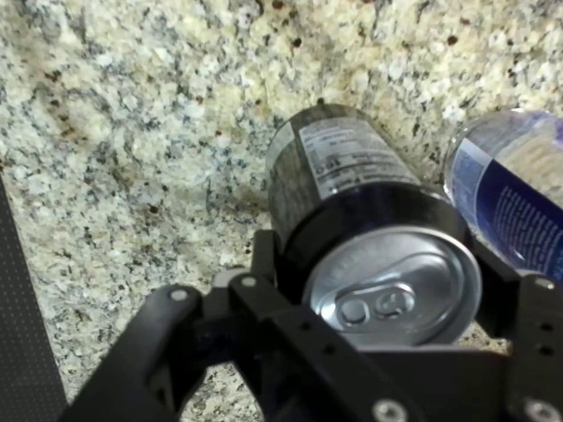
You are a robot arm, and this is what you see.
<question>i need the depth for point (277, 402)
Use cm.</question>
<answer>approx. 10.1 centimeters</answer>
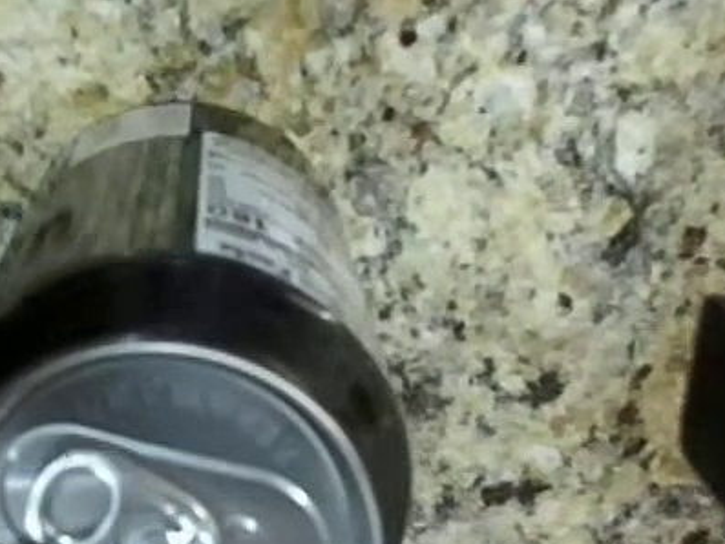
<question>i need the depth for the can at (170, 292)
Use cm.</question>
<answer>approx. 16.1 centimeters</answer>
